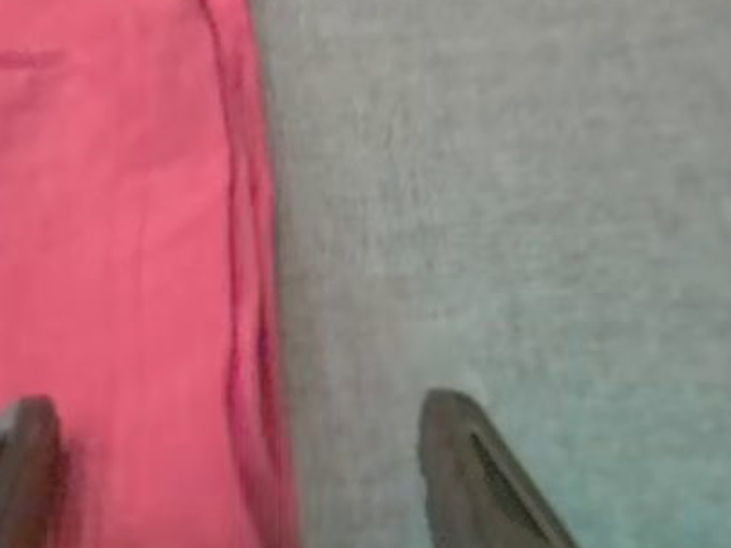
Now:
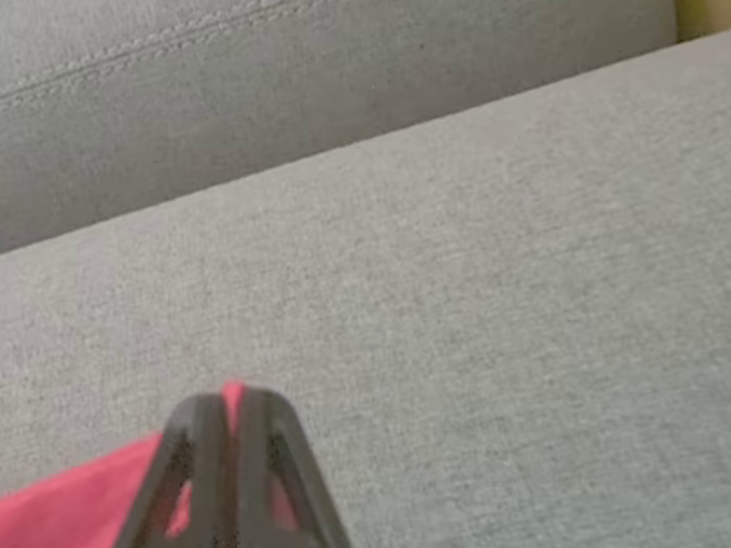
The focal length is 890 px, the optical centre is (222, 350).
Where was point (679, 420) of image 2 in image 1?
out of view
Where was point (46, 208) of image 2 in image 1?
out of view
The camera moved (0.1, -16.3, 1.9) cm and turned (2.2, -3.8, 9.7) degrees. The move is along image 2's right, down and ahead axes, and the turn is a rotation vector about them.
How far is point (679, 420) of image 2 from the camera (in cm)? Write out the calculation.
In image 1: out of view, so can't triangulate
Depth ~ 18.1 cm
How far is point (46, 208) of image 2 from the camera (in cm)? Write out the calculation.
In image 1: out of view, so can't triangulate
Depth ~ 43.1 cm
